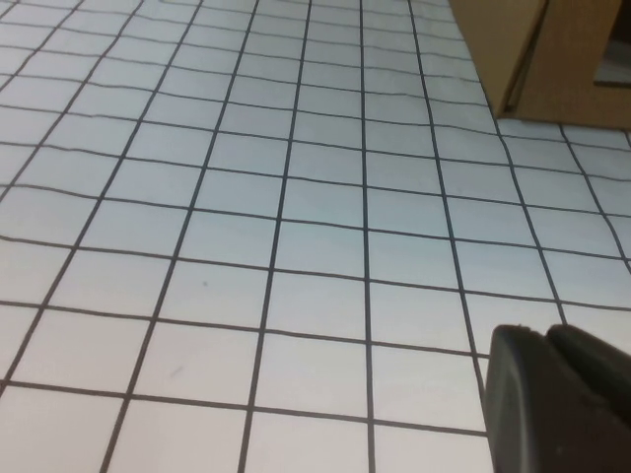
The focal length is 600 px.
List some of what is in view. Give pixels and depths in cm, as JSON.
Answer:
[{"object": "gridded counter", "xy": [295, 197], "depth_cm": 33.9}]

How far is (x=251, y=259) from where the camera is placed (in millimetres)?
298

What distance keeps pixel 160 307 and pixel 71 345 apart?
0.129ft

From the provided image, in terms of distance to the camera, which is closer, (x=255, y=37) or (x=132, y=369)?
(x=132, y=369)

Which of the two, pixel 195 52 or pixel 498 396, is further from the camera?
pixel 195 52

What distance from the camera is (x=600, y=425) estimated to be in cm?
8.2

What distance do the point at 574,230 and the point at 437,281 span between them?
0.099m

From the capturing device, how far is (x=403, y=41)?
51.1 cm

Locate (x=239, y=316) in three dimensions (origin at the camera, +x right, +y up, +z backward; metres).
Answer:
(-0.035, -0.033, -0.270)

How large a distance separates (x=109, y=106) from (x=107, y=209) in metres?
0.104

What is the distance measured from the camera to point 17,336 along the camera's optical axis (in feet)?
0.825

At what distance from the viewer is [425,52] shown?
0.499 meters

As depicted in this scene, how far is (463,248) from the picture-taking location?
1.050 ft

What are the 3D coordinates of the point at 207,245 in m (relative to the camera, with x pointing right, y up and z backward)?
(-0.056, -0.002, -0.303)

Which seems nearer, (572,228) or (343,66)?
(572,228)

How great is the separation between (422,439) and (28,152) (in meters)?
0.267

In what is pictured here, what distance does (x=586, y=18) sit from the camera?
0.372 meters

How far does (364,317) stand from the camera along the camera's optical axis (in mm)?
277
